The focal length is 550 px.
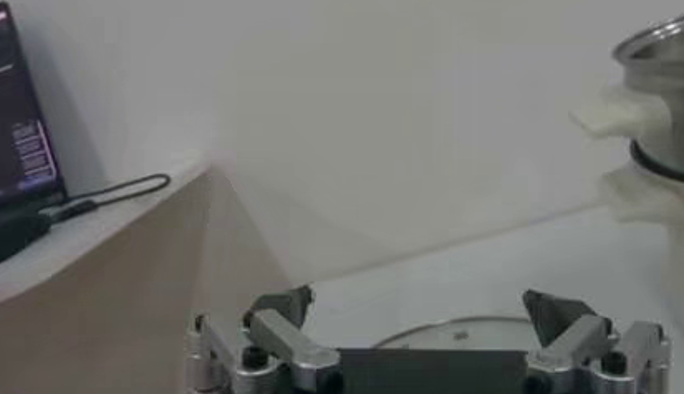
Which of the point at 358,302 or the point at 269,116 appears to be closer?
the point at 358,302

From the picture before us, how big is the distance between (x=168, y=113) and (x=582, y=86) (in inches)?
20.33

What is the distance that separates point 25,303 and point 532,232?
727 mm

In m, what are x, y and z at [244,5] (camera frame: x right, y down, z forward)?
(-0.117, -0.232, 0.667)

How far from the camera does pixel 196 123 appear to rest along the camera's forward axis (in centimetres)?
72.0

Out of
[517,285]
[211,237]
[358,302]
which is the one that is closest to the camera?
[517,285]

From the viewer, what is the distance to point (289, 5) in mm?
656

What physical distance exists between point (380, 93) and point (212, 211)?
10.83 inches

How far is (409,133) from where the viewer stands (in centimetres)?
66.5

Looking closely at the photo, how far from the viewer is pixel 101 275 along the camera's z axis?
0.810 metres

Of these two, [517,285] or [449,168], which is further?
[449,168]

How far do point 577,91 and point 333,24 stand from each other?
30.0 cm

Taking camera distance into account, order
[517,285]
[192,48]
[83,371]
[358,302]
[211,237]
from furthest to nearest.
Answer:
1. [83,371]
2. [211,237]
3. [192,48]
4. [358,302]
5. [517,285]

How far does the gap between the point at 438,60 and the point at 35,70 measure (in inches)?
20.66

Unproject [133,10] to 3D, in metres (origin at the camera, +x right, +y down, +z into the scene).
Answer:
(-0.259, -0.233, 0.697)

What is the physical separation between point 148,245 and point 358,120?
0.345 m

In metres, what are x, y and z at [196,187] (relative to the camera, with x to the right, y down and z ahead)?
(-0.190, -0.013, 0.744)

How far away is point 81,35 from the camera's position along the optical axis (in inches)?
28.36

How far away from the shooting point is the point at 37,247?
47.5 centimetres

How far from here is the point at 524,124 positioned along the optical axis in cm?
63.3

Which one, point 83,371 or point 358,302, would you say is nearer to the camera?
point 358,302

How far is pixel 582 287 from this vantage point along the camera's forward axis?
483 mm

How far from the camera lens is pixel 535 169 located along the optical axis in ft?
2.111
